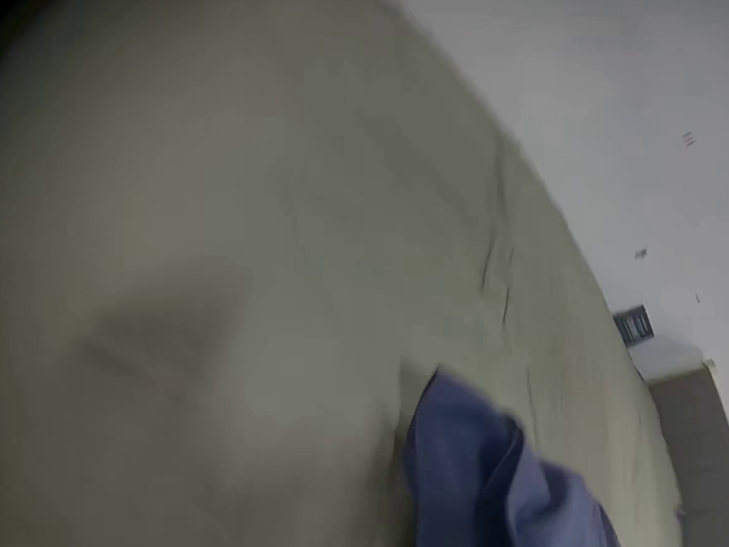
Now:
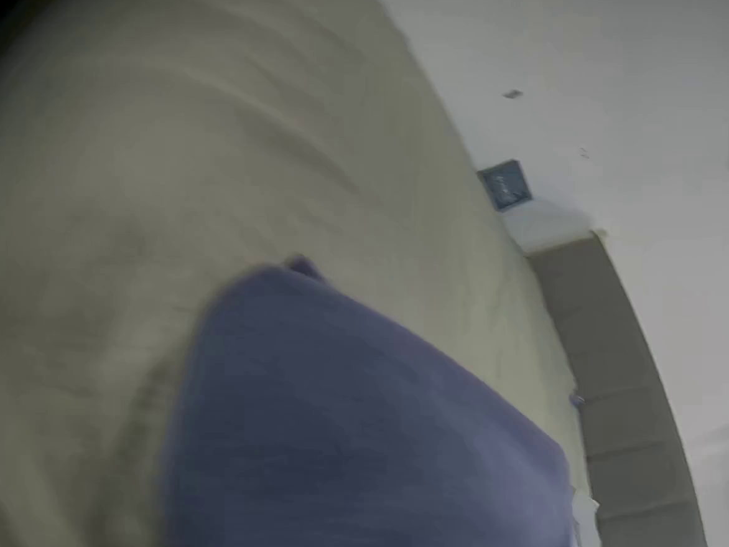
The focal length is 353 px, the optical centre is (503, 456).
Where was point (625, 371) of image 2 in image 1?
[721, 490]
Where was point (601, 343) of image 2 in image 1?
[703, 465]
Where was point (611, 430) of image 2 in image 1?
[706, 539]
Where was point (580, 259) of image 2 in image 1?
[692, 387]
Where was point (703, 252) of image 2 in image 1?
out of view
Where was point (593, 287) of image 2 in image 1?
[700, 414]
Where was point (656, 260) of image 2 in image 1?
out of view
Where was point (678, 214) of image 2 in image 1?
out of view
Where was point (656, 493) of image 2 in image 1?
out of view
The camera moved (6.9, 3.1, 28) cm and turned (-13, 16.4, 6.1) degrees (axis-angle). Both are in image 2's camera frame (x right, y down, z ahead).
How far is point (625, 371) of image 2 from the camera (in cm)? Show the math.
Match in image 1: (721, 490)
Lens distortion: too large to triangulate
Depth ≈ 94.8 cm
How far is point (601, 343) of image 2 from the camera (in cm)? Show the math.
Match in image 1: (703, 465)
Lens distortion: too large to triangulate
Depth ≈ 98.5 cm
